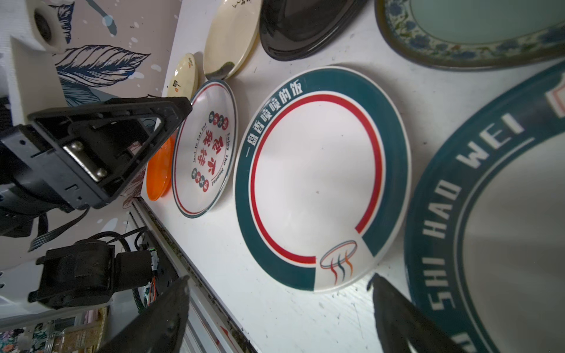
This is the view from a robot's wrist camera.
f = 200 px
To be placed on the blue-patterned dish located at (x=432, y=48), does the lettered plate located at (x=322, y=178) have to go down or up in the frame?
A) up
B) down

A

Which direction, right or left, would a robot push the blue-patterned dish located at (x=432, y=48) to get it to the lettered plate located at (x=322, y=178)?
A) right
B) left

B

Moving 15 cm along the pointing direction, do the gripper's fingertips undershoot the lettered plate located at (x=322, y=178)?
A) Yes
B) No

B

